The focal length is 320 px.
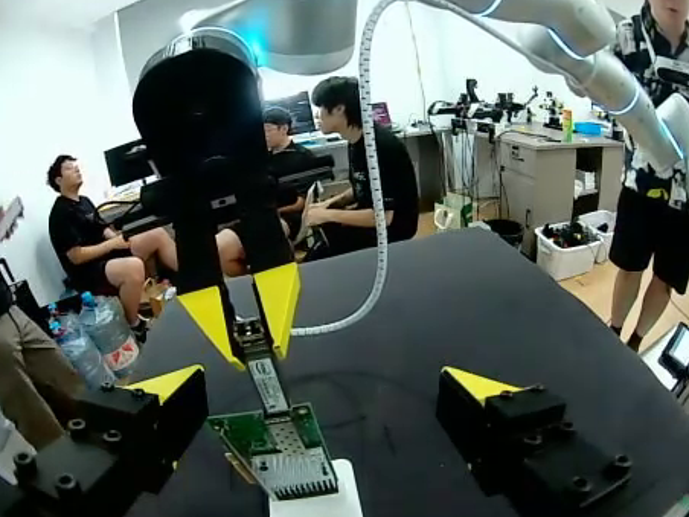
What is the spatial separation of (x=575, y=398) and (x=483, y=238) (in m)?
0.407

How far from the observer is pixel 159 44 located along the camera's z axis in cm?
201.5

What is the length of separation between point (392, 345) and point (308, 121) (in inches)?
96.34

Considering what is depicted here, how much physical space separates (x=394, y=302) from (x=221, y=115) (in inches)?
15.38

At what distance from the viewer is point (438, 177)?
266.6 cm

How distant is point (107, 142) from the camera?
2.247m

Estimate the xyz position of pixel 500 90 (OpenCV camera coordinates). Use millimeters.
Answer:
(1508, -1563, 2477)

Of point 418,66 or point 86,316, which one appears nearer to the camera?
point 86,316

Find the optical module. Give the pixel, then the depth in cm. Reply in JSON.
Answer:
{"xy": [262, 372], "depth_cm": 15.1}

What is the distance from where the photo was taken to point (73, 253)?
125.8cm

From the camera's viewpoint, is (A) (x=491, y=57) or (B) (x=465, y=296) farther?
(A) (x=491, y=57)

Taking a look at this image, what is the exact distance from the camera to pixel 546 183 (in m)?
1.601

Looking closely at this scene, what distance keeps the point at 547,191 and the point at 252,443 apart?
79.03 inches

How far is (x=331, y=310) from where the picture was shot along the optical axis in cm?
49.2

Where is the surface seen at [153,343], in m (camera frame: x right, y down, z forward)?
(-0.320, 0.147, 0.459)

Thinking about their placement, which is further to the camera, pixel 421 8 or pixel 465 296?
pixel 421 8

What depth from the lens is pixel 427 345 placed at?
0.394 meters

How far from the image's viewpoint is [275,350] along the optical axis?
0.491 ft
